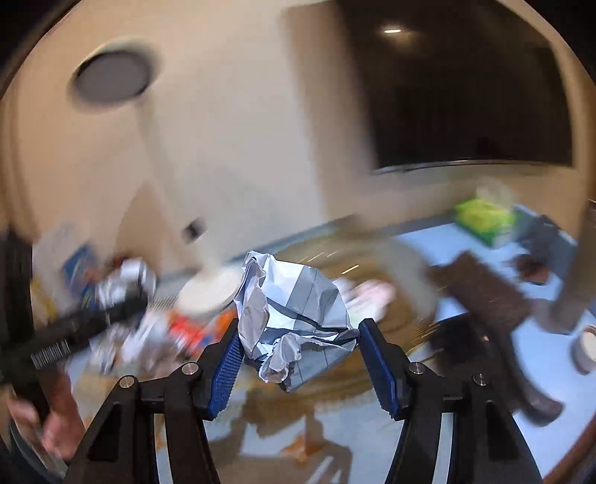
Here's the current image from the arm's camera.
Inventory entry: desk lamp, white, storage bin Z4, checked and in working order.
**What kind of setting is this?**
It is an indoor room with a cluttered table against a pale wall.

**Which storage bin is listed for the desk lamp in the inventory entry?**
The desk lamp is listed in storage bin Z4.

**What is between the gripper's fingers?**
The gripper is holding a crumpled white, grey and dark patterned piece of material.

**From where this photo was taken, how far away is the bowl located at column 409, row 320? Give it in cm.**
28.2 cm

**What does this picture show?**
A gripper with black and blue fingers holds a crumpled piece of patterned material above a cluttered table, with a lamp and a dark wall-mounted screen behind it.

